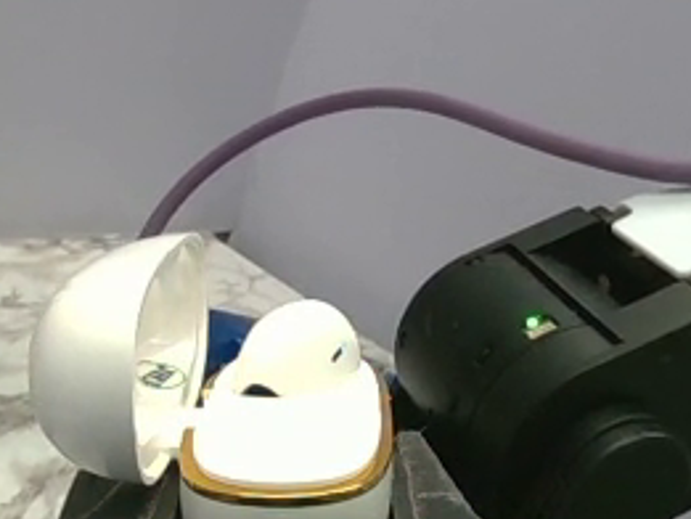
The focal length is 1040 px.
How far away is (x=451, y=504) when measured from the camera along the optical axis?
11.1 cm

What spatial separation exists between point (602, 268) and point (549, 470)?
0.196ft

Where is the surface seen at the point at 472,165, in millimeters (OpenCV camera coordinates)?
(116, -84, 952)

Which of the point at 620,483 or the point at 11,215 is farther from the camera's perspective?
the point at 11,215

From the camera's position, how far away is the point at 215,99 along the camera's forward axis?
1025 millimetres

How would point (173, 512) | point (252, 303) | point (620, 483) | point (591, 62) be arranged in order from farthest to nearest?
point (252, 303)
point (591, 62)
point (620, 483)
point (173, 512)

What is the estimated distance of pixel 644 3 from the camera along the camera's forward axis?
843 millimetres

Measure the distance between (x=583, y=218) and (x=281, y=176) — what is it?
2.706 ft

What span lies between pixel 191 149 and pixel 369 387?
3.048ft

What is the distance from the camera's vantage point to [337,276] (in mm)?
1054

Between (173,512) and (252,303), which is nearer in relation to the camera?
(173,512)

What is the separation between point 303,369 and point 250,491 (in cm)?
2.6

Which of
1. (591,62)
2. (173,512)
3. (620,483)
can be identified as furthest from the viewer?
(591,62)

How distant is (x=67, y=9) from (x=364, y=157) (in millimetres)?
317

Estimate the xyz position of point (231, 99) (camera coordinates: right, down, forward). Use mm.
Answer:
(-113, -158, 1041)

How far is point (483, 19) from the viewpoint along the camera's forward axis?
93.5 cm

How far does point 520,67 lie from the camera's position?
916 millimetres

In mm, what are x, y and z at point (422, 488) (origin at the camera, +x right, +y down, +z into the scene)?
(9, 26, 116)

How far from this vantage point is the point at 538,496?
0.23m

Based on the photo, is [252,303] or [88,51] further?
[252,303]

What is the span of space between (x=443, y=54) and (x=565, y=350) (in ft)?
2.48

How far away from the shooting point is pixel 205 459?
0.11 metres

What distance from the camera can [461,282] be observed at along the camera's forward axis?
27.7 centimetres
